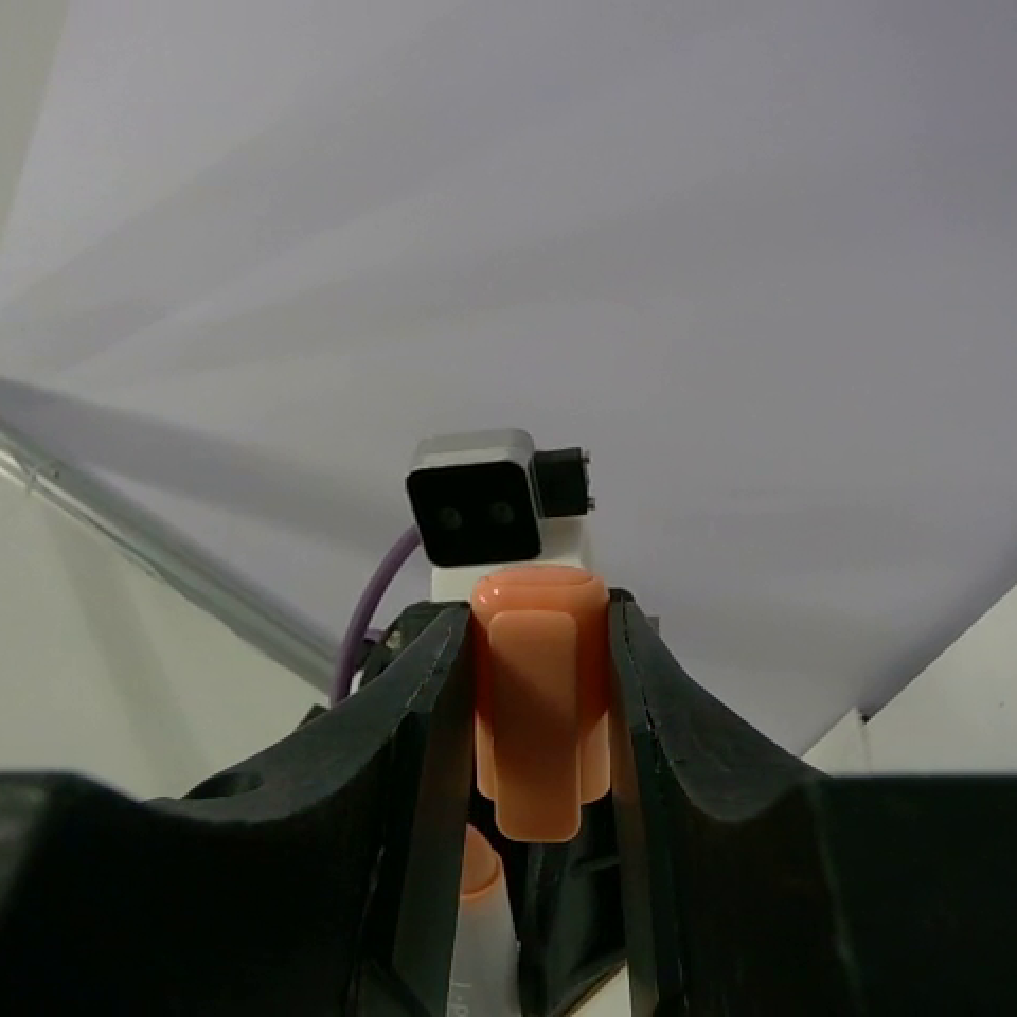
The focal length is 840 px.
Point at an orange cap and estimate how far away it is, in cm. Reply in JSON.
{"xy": [539, 613], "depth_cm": 12.9}
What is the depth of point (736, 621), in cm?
78.6
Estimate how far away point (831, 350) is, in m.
0.671
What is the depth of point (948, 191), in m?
0.607
